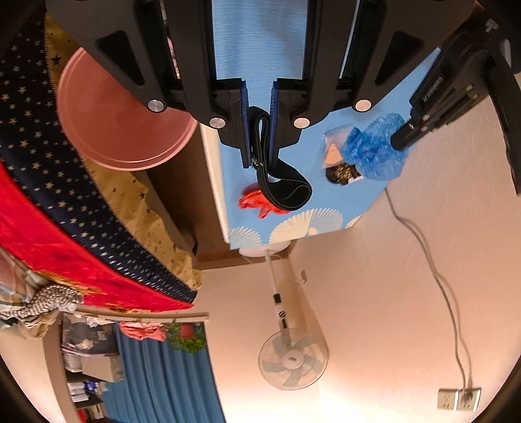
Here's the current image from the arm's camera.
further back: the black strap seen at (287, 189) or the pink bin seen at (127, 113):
the pink bin
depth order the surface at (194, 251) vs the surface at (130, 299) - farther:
the surface at (194, 251)
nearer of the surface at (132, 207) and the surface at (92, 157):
the surface at (92, 157)
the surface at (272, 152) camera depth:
0.10 meters
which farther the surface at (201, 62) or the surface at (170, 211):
the surface at (170, 211)
